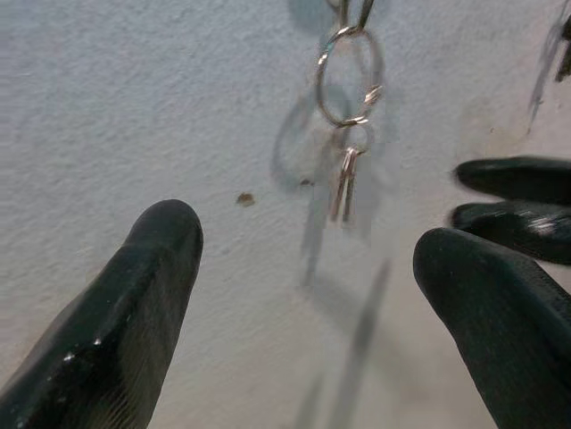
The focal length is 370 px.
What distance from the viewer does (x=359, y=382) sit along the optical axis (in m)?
0.28

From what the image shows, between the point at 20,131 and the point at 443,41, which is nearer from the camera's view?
the point at 20,131

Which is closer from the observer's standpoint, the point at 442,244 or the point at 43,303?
the point at 442,244

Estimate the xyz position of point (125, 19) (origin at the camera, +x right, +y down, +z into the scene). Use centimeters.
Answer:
(-4.9, -5.8, 10.8)

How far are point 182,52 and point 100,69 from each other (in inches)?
1.05

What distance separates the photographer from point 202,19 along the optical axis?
4.79 inches

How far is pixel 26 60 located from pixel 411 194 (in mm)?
208

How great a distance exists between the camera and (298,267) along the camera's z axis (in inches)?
7.77

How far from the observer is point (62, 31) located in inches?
3.95

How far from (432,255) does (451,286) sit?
0.01 meters

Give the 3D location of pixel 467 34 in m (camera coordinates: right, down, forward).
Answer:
(0.106, -0.106, 0.213)

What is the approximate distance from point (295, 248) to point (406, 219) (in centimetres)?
9.4

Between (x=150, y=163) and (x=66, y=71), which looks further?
(x=150, y=163)

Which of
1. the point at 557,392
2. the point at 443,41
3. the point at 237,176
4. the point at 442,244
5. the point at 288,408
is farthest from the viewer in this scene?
the point at 288,408

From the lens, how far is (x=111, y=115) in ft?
0.38

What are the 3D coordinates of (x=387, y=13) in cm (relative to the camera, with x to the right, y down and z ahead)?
(4.6, -9.4, 17.0)

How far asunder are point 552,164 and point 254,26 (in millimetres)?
136

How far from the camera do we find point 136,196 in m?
0.13

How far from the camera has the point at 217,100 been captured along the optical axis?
0.441 ft

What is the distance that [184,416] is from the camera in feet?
0.60

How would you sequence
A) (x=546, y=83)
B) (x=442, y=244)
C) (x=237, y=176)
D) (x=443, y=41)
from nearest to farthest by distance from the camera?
(x=442, y=244) < (x=237, y=176) < (x=443, y=41) < (x=546, y=83)

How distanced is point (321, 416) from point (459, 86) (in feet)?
0.81

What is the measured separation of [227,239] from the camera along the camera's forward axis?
16.1cm
